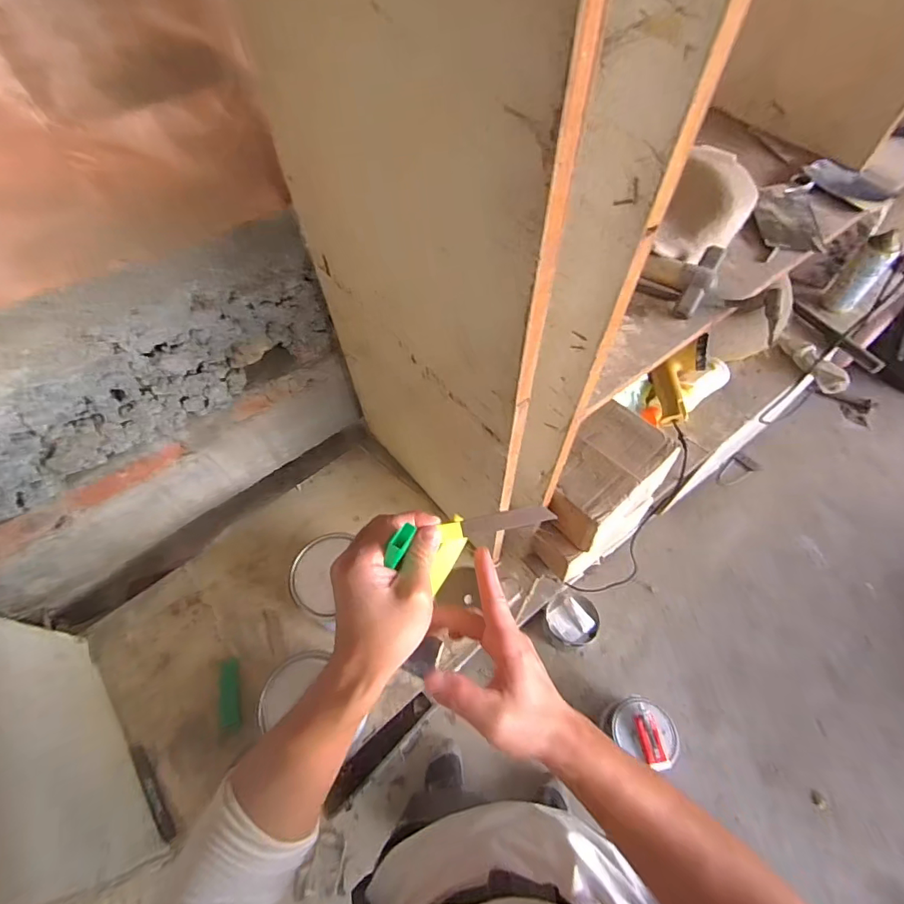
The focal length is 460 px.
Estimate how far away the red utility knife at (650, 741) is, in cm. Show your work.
Opposite edges: (637, 704), (660, 770)
Actual size across the view ≈ 17.1 cm
Apparent size = √((660 − 637)² + (770 − 704)²) = 70 px
Depth = focal length × actual size ÷ apparent size = 460 × 17.1 ÷ 70 = 112.4 cm
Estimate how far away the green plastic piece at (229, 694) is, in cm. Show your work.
Opposite edges: (228, 658), (230, 731)
Actual size across the view ≈ 11.2 cm
Apparent size = √((230 − 228)² + (731 − 658)²) = 73 px
Depth = focal length × actual size ÷ apparent size = 460 × 11.2 ÷ 73 = 70.6 cm
